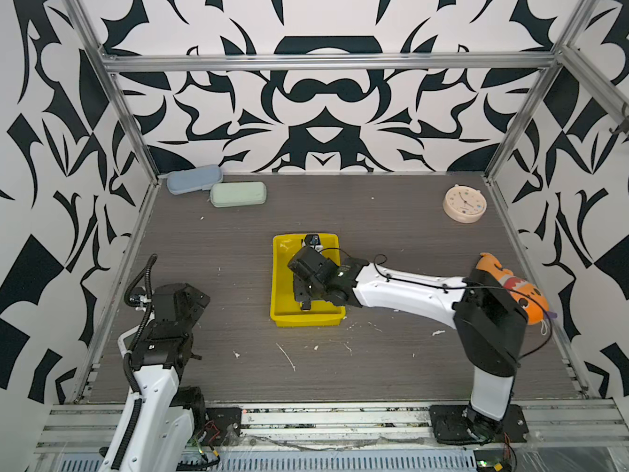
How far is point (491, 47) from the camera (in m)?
0.950
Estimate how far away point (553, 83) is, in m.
0.980
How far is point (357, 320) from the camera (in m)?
0.907
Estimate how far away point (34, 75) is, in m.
0.741
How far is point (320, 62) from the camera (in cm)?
94.0
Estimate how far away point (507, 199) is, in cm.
121.3
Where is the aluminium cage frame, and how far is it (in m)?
(550, 60), 0.944 m
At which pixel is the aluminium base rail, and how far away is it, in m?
(65, 429), 0.767 m
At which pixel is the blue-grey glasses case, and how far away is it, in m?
(178, 182), 1.183 m
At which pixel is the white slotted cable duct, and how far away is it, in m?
(399, 462), 0.714 m
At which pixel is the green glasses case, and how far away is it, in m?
(244, 193), 1.145 m
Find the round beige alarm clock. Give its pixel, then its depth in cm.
(462, 204), 112.4 cm
